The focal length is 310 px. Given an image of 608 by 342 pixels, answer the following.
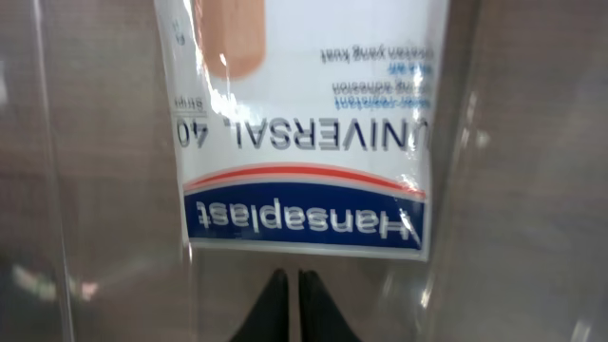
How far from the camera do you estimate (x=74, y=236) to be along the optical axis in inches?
6.02

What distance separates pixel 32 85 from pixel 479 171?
0.201 metres

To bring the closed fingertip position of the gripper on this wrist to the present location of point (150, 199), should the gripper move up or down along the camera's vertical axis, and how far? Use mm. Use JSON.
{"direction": "up", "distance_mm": 21}

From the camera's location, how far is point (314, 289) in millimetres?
76

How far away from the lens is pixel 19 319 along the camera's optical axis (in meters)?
0.167

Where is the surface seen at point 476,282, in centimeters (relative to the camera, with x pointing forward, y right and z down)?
(14.0, 8.0, 5.2)

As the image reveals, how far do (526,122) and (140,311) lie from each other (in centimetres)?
20.1

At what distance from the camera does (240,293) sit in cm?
15.1

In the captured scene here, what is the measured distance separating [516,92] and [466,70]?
2.2 centimetres

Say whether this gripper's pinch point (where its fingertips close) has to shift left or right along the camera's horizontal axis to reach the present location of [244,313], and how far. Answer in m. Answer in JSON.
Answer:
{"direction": "left", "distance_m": 0.028}

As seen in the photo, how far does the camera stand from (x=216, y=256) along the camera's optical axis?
0.486 feet

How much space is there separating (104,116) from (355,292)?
5.56 inches

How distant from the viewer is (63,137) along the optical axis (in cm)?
14.2

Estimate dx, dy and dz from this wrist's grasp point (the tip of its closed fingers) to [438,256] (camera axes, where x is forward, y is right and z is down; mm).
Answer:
(44, 62, 5)

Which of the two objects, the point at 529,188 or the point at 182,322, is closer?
the point at 529,188

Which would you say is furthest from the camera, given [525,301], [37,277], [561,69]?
[37,277]

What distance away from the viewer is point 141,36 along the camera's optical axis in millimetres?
130

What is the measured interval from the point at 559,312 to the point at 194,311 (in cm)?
17.3

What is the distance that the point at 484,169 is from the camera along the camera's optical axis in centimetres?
12.9

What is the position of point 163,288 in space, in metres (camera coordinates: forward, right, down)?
(0.155, -0.069, 0.060)

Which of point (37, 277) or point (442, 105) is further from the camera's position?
point (37, 277)

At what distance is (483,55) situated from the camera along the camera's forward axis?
0.394 ft

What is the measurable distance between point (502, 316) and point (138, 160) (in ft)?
0.603

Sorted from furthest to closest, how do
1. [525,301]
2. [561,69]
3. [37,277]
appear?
[37,277], [525,301], [561,69]

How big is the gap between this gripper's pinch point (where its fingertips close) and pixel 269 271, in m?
0.056

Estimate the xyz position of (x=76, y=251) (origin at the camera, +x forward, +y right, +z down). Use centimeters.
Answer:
(15.5, -11.4, 4.1)

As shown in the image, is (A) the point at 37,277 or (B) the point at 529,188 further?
(A) the point at 37,277
